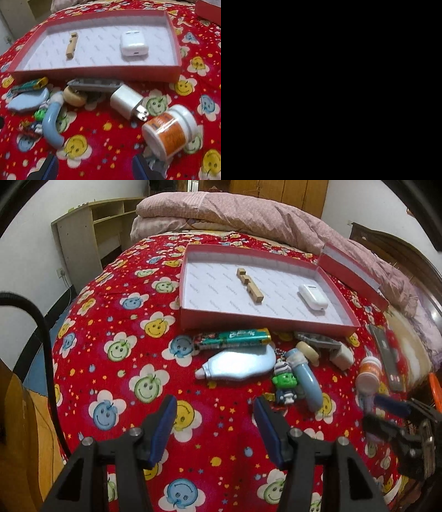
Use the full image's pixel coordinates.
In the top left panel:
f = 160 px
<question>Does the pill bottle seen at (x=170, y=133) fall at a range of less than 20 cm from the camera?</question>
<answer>yep</answer>
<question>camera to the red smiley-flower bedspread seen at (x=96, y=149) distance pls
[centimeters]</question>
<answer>roughly 16.2 cm</answer>
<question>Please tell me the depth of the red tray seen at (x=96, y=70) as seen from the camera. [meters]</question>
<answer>roughly 0.203 m</answer>
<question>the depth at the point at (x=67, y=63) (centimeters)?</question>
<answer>roughly 26.1 cm</answer>
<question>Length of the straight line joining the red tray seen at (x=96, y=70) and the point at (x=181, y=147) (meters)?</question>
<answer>roughly 0.136 m</answer>
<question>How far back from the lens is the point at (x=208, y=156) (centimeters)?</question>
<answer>roughly 13.1 cm</answer>
